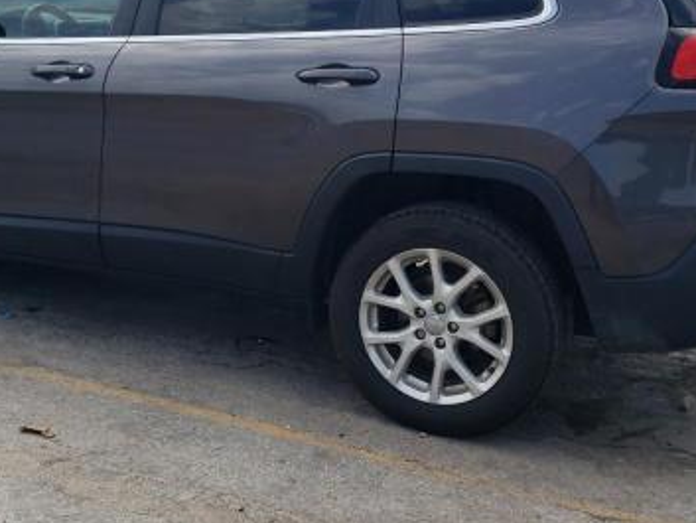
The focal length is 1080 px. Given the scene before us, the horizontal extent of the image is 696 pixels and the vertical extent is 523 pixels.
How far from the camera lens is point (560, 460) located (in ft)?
12.4

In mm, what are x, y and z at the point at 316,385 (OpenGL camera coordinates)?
(-126, -491, -4323)

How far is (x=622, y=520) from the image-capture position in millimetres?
3393

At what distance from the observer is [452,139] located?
363 cm

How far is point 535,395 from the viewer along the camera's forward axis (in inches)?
147

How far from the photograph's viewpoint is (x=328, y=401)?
13.7 ft

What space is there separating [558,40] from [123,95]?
5.45 feet

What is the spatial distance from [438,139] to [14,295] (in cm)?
256

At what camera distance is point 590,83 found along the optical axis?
3463mm

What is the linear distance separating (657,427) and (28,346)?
256cm

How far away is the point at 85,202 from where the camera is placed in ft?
14.1

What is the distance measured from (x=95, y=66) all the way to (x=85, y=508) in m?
1.76

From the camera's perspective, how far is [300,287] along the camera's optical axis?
4.02 metres

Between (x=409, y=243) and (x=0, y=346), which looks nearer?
(x=409, y=243)

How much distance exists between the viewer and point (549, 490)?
355 cm

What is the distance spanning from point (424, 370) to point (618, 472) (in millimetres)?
734

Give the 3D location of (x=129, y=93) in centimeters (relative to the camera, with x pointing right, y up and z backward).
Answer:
(-84, 64, -409)

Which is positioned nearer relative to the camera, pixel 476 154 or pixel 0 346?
pixel 476 154

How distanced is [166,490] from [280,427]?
0.61 meters

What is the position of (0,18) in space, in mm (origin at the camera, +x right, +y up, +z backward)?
(-1478, 1031, -4495)

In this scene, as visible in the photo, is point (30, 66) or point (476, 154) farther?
point (30, 66)
